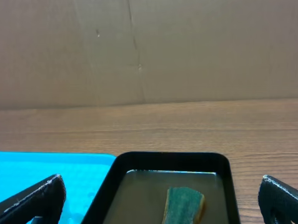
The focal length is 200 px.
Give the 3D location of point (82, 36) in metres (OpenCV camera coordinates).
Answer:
(-0.191, -0.216, 0.591)

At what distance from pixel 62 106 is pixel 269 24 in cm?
67.8

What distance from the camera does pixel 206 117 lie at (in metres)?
0.528

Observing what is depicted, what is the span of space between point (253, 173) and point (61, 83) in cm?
61.2

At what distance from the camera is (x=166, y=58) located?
1.891ft

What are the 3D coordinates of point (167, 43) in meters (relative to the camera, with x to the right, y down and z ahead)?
(0.053, -0.187, 0.557)

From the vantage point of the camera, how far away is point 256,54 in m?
0.525

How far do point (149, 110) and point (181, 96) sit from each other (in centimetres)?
10.7

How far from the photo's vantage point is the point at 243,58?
53.7 centimetres

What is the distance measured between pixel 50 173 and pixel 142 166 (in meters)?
0.185

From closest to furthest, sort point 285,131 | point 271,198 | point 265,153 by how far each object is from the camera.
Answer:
point 271,198
point 265,153
point 285,131

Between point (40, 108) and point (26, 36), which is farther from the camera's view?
point (40, 108)

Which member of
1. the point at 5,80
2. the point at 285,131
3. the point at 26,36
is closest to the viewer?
the point at 285,131

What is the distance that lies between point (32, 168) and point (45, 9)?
0.428 m

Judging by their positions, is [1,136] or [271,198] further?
[1,136]

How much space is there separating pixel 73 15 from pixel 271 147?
0.589 metres

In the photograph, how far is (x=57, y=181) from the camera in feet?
0.305

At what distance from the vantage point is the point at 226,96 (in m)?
0.597

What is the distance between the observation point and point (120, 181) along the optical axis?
0.353 metres

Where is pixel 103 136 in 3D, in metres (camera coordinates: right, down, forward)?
(-0.111, 0.061, 0.508)

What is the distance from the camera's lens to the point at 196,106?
1.954ft

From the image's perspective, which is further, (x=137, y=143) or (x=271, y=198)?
(x=137, y=143)

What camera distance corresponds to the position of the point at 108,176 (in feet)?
1.046
